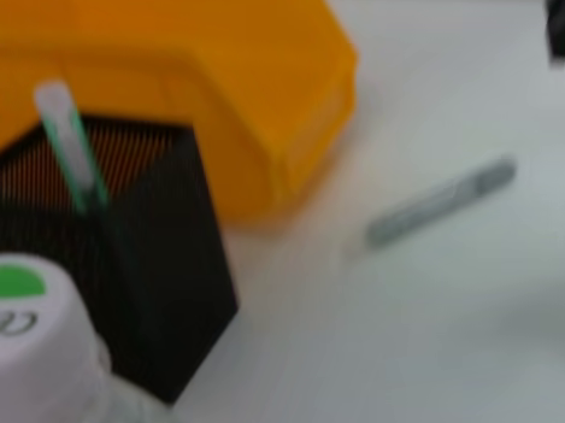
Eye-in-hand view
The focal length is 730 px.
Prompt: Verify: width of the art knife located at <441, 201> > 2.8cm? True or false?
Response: false

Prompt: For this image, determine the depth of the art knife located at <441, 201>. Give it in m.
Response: 0.429

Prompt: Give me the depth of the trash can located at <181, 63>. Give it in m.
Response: 0.365

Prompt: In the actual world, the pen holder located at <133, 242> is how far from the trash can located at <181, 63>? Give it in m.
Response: 0.122

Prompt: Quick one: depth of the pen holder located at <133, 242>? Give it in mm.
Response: 283

